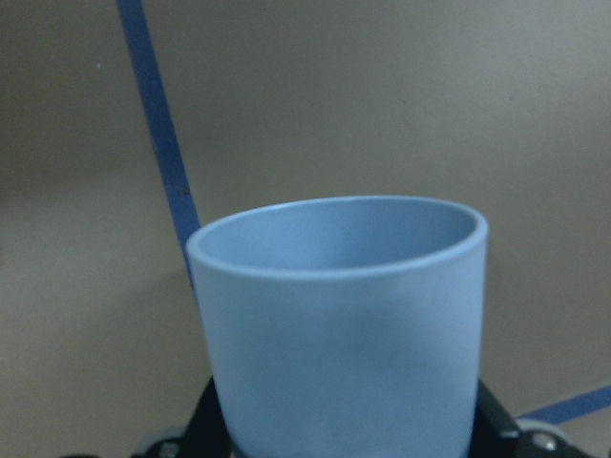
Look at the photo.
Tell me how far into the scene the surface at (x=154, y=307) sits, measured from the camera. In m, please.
0.190

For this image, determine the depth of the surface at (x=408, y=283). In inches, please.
4.4

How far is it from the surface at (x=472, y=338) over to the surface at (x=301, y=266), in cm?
6.4

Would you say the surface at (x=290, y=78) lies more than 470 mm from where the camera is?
Nope

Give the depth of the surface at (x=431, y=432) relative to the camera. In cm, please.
11.7

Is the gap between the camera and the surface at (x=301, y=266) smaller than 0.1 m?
Nope

